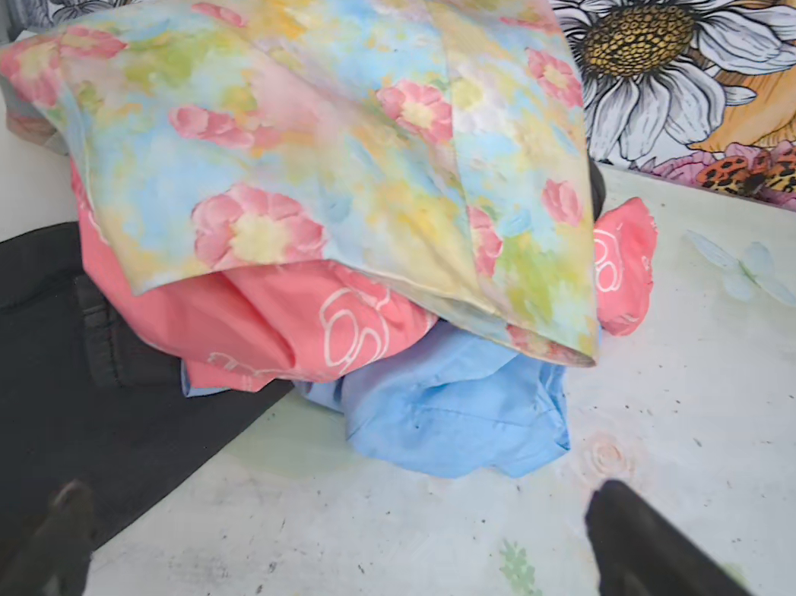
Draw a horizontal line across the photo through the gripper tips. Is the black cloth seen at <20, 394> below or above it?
above
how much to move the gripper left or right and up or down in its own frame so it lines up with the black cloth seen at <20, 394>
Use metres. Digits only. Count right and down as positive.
[-0.189, 0.130]
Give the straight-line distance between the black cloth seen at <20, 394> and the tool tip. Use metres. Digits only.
0.285
